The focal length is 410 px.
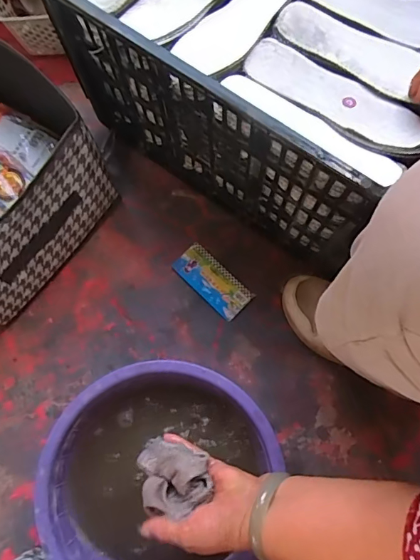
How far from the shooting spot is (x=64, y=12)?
495 mm

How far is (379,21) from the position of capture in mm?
508

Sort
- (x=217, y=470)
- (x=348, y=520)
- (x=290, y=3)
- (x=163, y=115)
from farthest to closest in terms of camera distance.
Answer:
(x=163, y=115), (x=290, y=3), (x=217, y=470), (x=348, y=520)

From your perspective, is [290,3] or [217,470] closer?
[217,470]

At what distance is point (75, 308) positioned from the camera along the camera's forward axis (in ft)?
2.151

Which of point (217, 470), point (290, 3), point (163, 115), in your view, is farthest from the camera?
point (163, 115)

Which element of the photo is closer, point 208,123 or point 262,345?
point 208,123

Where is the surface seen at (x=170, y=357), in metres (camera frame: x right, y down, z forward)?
(-0.060, 0.118, 0.633)

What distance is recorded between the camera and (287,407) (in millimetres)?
608

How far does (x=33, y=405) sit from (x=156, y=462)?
0.904 ft

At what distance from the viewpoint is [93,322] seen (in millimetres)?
648

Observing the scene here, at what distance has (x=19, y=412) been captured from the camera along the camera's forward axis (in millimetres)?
624

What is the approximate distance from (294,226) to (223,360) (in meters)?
0.224

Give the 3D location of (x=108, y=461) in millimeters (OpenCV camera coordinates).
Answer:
(-133, 237, 542)

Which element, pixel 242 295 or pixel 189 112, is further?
pixel 242 295

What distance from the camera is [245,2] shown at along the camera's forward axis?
1.701 feet

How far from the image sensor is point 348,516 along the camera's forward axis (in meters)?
0.314

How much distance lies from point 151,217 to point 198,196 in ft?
0.280

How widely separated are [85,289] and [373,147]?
17.89 inches

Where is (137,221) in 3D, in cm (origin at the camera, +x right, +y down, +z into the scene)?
(-12.0, -9.5, 68.2)

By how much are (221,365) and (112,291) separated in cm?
20.7

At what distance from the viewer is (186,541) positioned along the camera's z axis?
387 mm

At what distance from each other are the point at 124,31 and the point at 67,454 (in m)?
0.498
